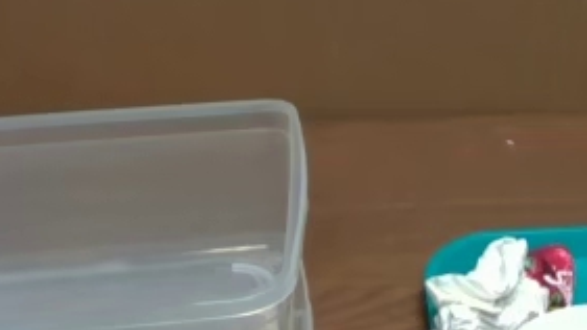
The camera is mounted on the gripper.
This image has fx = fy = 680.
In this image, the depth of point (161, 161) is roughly 40 cm.
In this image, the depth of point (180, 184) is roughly 40 cm.
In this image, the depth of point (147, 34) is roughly 63 cm.
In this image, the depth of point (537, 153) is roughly 53 cm.
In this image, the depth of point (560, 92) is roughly 59 cm.
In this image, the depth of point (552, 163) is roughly 51 cm.
